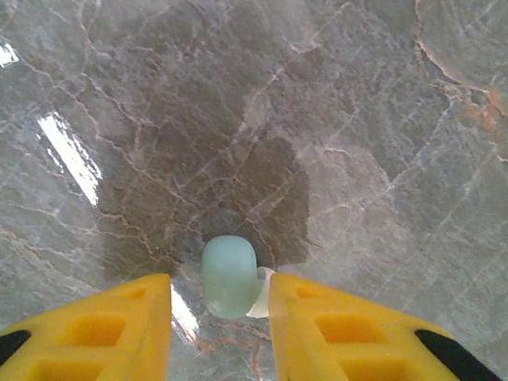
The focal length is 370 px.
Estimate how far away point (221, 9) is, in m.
0.09
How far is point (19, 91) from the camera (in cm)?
8.6
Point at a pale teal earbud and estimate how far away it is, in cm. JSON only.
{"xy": [229, 274], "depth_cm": 9.0}
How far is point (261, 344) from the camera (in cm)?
11.0
